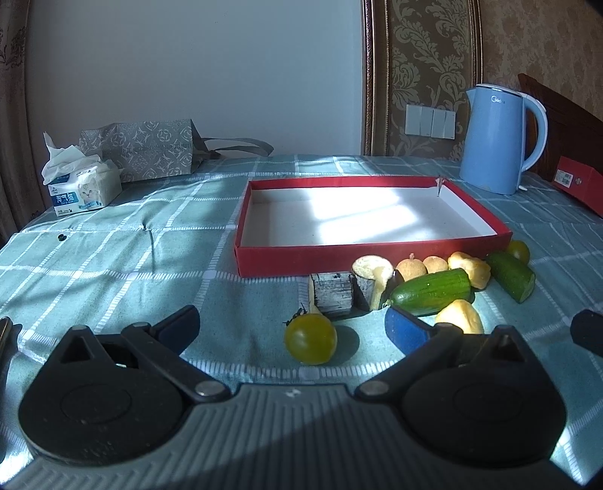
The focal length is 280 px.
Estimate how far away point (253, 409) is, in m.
0.05
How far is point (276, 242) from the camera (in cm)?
31.2
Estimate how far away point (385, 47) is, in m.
0.60
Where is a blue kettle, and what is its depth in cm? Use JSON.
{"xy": [493, 164], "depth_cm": 46.7}
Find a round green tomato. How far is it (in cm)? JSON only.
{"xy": [311, 337], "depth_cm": 16.8}
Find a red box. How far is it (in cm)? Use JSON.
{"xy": [298, 227], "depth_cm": 34.4}
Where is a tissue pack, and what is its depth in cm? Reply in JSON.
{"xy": [84, 189], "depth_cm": 40.2}
